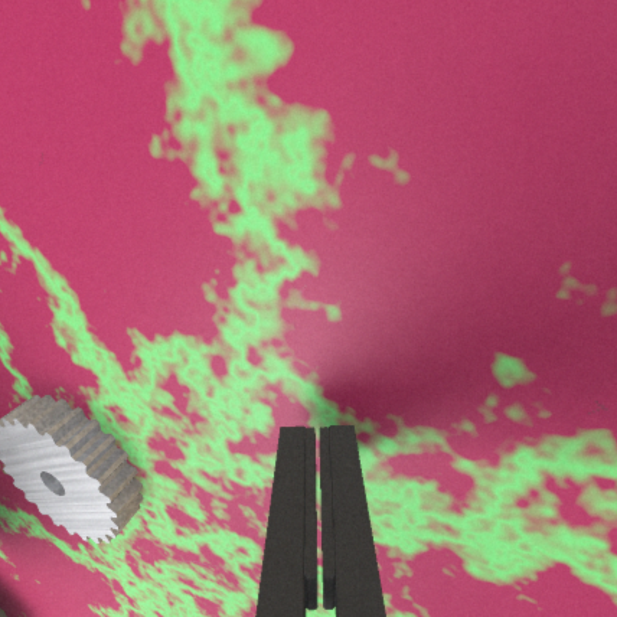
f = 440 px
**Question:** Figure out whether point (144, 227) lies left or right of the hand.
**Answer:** left

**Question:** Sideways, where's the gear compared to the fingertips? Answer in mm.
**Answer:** 73 to the left

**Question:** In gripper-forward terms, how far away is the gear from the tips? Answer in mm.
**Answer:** 22

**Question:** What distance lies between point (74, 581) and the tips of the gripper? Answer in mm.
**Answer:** 207

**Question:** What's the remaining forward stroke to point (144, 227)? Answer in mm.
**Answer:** 26

